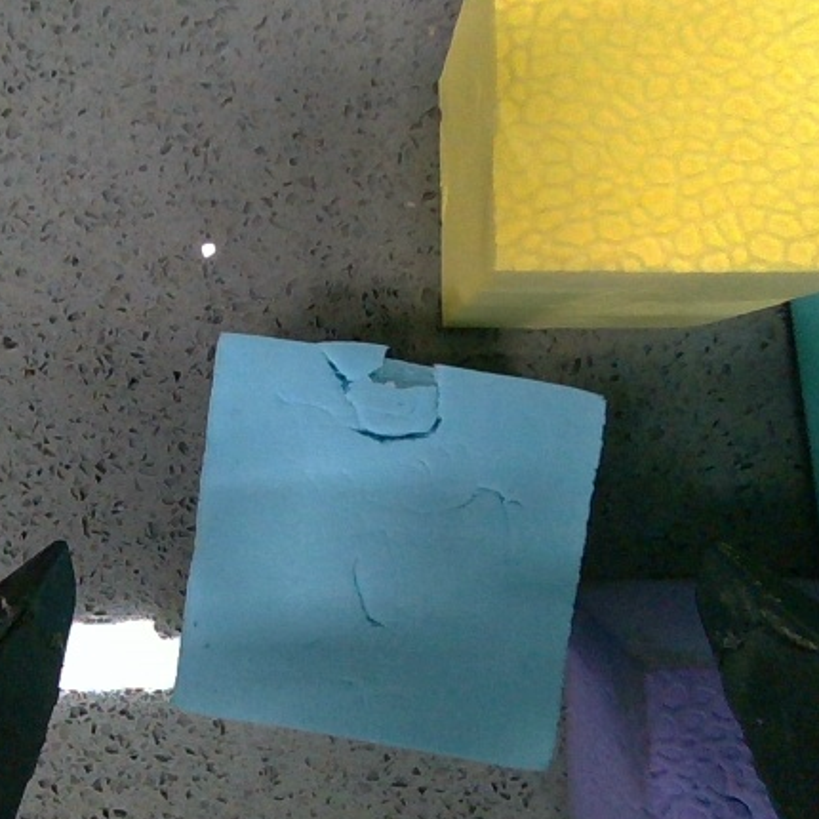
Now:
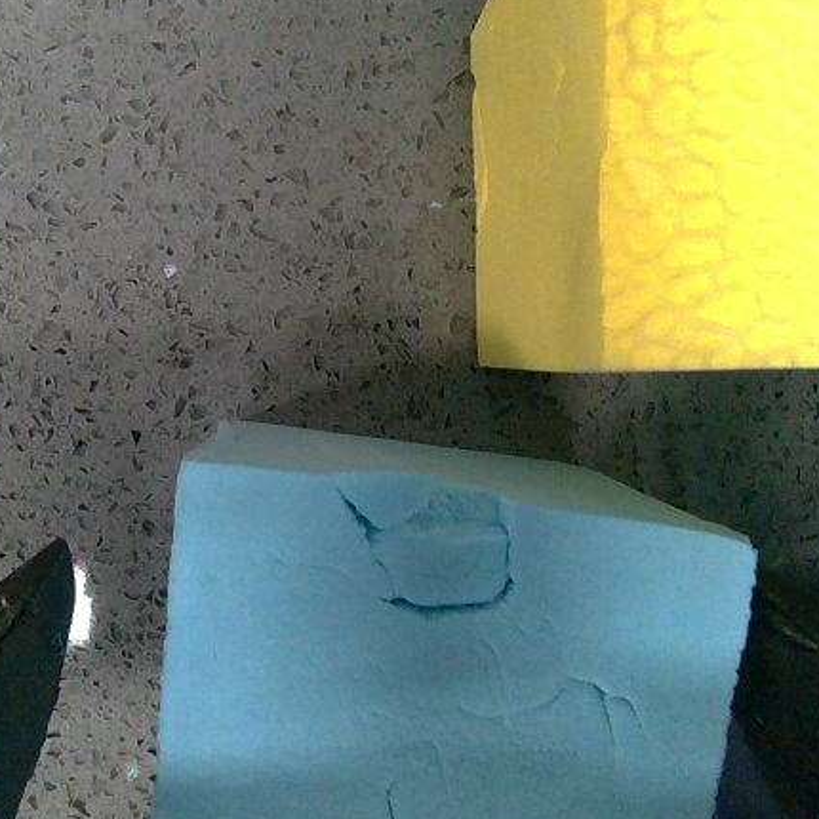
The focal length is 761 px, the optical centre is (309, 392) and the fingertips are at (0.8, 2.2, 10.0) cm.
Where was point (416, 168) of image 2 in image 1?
[396, 177]
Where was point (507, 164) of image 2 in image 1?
[456, 165]
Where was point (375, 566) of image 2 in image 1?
[347, 406]
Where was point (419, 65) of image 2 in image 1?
[400, 102]
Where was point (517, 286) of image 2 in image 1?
[458, 245]
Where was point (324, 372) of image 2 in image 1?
[323, 329]
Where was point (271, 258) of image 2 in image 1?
[285, 242]
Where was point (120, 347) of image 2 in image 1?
[168, 307]
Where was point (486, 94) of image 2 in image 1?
[447, 120]
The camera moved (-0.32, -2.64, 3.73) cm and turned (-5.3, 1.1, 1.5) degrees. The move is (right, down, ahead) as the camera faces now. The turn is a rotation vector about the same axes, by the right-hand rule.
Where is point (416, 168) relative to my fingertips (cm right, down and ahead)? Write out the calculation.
Match in image 1: (396, 177)
Lens distortion: small
Without the rotation = (396, 177) rotated by (5.3, -1.1, -1.5) degrees = (377, 97)
Disparity in y = 97 - 168 = -71 px
Pixels from centre = 97 - 392 = -295 px
Depth = (focal length × move down - pixels from centre × move ahead) / disparity = (761 × (-2.64) - (-295) × 3.73) / (-71) = (-2009.04 - (-1100.35)) / (-71) = -908.69 / (-71) = 12.8 cm
Right of the camera = (x - centre x) × depth / focal length = (416 - 309) × 12.8 / 761 = 1.8 cm
Down from the camera = (y - centre y) × depth / focal length = (168 - 392) × 12.8 / 761 = -3.8 cm
Offset = (right, down, depth) - fingertips = (1.8, -3.8, 12.8) - (0.8, 2.2, 10.0) = (1.0, -6.0, 2.8) cm
Would the fingertips close on that exact spot? no
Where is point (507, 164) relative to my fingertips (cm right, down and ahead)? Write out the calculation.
Match in image 1: (456, 165)
Lens distortion: small
Without the rotation = (456, 165) rotated by (5.3, -1.1, -1.5) degrees = (438, 83)
Disparity in y = 83 - 164 = -81 px
Pixels from centre = 83 - 392 = -309 px
Depth = (focal length × move down - pixels from centre × move ahead) / disparity = (761 × (-2.64) - (-309) × 3.73) / (-81) = (-2009.04 - (-1152.57)) / (-81) = -856.47 / (-81) = 10.6 cm
Right of the camera = (x - centre x) × depth / focal length = (507 - 309) × 10.6 / 761 = 2.8 cm
Down from the camera = (y - centre y) × depth / focal length = (164 - 392) × 10.6 / 761 = -3.2 cm
Offset = (right, down, depth) - fingertips = (2.8, -3.2, 10.6) - (0.8, 2.2, 10.0) = (2.0, -5.4, 0.6) cm
Would the fingertips close on that exact spot? no
